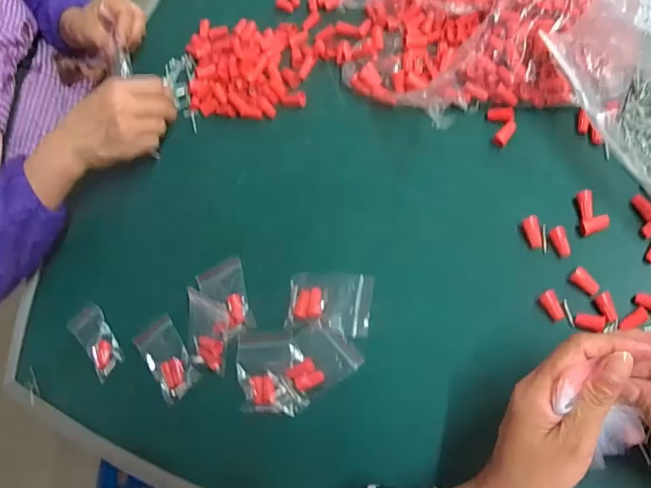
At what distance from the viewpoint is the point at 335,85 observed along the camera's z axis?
485 millimetres

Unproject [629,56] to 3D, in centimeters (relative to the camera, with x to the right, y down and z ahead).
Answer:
(24.7, -15.3, 35.8)

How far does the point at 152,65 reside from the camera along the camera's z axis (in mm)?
581

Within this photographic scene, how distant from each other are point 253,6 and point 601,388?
0.523m

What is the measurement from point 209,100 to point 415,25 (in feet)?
0.740

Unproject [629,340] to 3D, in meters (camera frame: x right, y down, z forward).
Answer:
(0.162, 0.059, 0.250)

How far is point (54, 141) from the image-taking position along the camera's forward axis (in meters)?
0.446

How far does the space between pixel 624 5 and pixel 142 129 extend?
431mm

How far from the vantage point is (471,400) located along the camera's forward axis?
35.5cm

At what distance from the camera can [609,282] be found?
340 mm

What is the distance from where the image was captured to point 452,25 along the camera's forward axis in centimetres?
44.2

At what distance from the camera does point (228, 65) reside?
0.524 metres

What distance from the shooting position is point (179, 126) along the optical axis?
54.1 cm

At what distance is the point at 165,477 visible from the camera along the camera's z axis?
41.9 cm

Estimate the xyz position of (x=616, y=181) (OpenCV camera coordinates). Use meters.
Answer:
(0.226, -0.045, 0.361)
